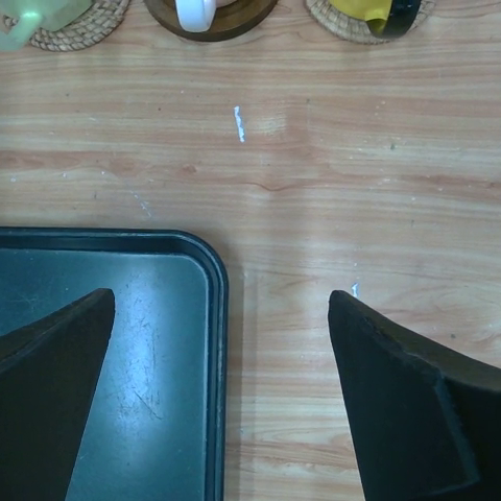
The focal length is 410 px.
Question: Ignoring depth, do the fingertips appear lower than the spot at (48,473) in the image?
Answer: no

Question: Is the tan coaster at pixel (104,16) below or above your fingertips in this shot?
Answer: above

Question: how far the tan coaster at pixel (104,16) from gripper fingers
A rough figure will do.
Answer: 25 centimetres

